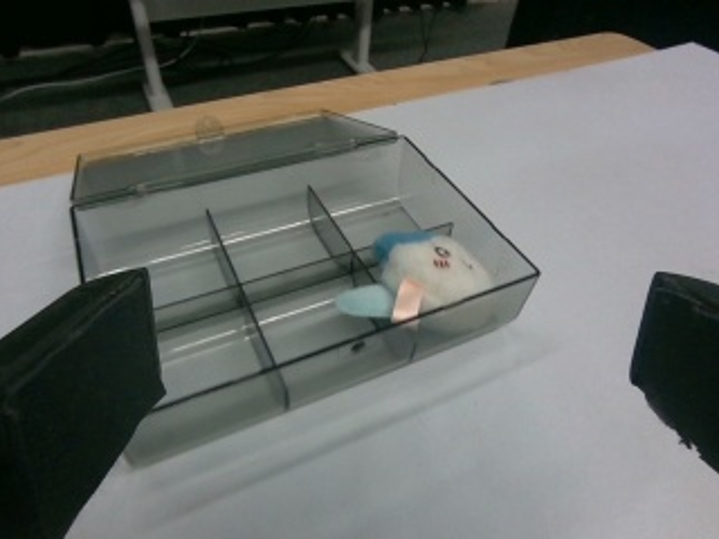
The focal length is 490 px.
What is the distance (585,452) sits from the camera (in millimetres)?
207

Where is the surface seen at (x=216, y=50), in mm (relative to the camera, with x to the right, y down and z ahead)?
(-579, -887, 1955)

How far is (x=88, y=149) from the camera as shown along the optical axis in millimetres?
368

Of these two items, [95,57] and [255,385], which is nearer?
[255,385]

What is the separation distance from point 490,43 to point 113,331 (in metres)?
2.468

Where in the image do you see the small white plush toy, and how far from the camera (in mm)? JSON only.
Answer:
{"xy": [423, 275], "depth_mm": 213}

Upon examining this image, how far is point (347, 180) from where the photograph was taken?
0.296 metres

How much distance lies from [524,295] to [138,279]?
18.5 cm

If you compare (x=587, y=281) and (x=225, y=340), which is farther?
(x=587, y=281)

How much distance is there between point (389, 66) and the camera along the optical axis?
1964 millimetres

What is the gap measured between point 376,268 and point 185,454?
0.428 ft

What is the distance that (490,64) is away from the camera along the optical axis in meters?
0.530

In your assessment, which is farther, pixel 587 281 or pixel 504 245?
pixel 587 281

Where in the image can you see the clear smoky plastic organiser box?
(299, 279)

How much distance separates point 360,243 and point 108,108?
167.0 cm

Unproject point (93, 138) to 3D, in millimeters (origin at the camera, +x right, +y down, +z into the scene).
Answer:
(-210, -104, 377)

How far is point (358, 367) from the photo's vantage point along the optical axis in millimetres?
205

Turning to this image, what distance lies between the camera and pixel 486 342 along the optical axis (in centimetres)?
24.4

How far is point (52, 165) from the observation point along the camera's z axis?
13.79 inches
